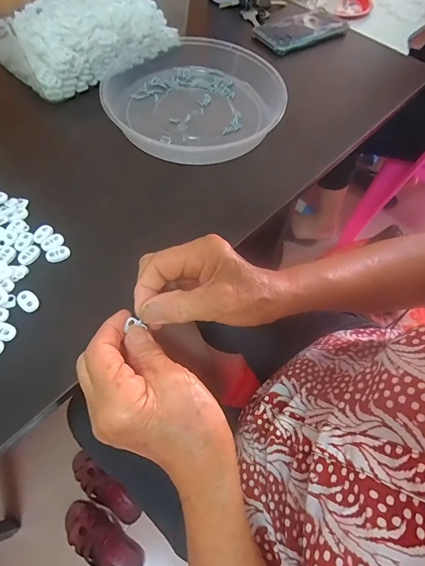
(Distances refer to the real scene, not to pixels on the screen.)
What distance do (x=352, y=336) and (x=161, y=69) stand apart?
1.574 feet

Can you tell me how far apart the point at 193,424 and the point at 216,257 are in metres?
0.11

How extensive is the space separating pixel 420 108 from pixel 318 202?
47.6 centimetres

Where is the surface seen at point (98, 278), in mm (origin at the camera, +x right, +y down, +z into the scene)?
(-138, -5, 406)

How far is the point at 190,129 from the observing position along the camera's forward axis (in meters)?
0.45

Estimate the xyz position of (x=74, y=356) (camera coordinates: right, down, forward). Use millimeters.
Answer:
(-152, 81, 368)

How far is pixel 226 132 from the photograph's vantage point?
0.45m

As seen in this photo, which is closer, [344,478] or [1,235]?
[344,478]

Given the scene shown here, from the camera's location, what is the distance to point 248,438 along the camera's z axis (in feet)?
1.14

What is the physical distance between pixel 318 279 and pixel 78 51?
43.0 cm

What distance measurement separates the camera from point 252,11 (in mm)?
611

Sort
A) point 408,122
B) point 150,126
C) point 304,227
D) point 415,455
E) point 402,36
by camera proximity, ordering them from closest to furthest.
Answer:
point 415,455 < point 150,126 < point 408,122 < point 402,36 < point 304,227

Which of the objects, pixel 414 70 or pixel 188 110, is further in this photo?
pixel 414 70

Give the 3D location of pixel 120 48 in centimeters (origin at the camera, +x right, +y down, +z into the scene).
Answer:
(-12.9, -32.9, 47.1)

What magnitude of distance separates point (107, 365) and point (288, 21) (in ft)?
2.22

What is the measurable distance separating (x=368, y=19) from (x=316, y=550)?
3.589 feet

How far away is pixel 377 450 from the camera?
0.22 meters

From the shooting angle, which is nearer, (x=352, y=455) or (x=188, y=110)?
(x=352, y=455)

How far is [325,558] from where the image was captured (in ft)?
0.67

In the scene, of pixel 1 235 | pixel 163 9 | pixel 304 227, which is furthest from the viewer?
pixel 304 227

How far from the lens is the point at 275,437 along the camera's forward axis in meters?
0.31

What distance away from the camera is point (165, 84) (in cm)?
49.4

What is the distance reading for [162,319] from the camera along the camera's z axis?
241 mm
